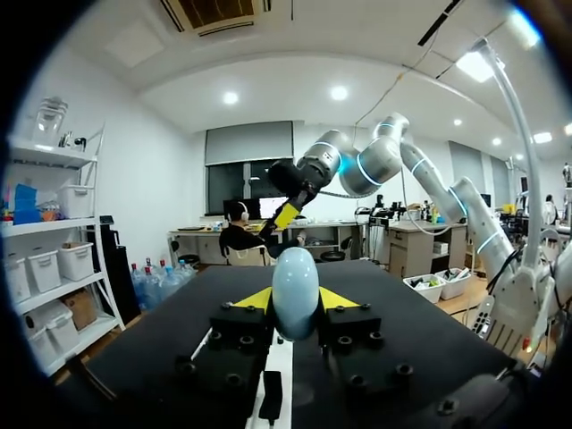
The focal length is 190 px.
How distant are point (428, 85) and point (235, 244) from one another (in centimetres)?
280.1

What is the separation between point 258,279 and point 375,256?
222.6 cm

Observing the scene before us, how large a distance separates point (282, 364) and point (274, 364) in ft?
0.04

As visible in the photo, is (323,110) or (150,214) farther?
(323,110)

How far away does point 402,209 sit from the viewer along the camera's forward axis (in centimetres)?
183.3

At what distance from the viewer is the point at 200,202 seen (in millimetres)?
3040

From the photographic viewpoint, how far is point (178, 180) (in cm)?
257.4

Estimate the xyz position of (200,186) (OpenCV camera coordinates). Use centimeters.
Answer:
(-168.0, -56.9, 303.7)

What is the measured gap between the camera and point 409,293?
0.40m

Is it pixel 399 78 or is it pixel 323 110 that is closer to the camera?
pixel 399 78

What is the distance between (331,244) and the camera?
252.5cm

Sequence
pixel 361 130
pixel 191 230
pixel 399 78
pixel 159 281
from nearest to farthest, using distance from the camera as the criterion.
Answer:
pixel 159 281 < pixel 399 78 < pixel 191 230 < pixel 361 130

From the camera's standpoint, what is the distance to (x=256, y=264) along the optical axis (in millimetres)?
1670

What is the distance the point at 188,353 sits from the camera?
0.22 meters

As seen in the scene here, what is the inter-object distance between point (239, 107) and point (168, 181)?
150.7cm

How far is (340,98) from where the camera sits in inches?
84.06

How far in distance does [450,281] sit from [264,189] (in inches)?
115.27

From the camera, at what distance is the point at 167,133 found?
2164 mm

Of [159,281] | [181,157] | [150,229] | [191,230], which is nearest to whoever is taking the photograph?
[159,281]

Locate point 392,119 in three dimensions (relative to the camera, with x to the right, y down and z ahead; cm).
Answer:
(34.3, -34.6, 52.7)

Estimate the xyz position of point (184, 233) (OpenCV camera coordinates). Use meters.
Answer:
(-1.552, 0.219, 2.327)

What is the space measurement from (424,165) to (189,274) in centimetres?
197.3

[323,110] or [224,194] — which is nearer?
[323,110]
